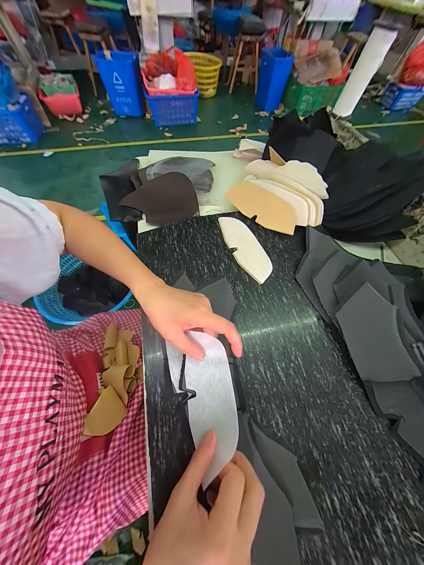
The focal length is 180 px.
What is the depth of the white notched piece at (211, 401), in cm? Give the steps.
Edge pixels: (190, 331), (207, 486)
True size ≈ 19.4 cm
Size in pixels = √((207 - 190)² + (486 - 331)²) = 156 px
Distance = focal length × true size / size in pixels = 180 × 19.4 / 156 = 22.4 cm
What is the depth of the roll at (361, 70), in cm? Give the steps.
Edge pixels: (387, 27), (342, 117)
True size ≈ 24.1 cm
Size in pixels = √((387 - 342)² + (117 - 27)²) = 101 px
Distance = focal length × true size / size in pixels = 180 × 24.1 / 101 = 43.0 cm
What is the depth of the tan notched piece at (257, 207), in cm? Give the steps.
Edge pixels: (230, 189), (294, 229)
True size ≈ 16.6 cm
Size in pixels = √((294 - 230)² + (229 - 189)²) = 75 px
Distance = focal length × true size / size in pixels = 180 × 16.6 / 75 = 39.8 cm
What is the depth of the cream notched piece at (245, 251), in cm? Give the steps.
Edge pixels: (220, 217), (264, 282)
True size ≈ 15.9 cm
Size in pixels = √((264 - 220)² + (282 - 217)²) = 78 px
Distance = focal length × true size / size in pixels = 180 × 15.9 / 78 = 36.7 cm
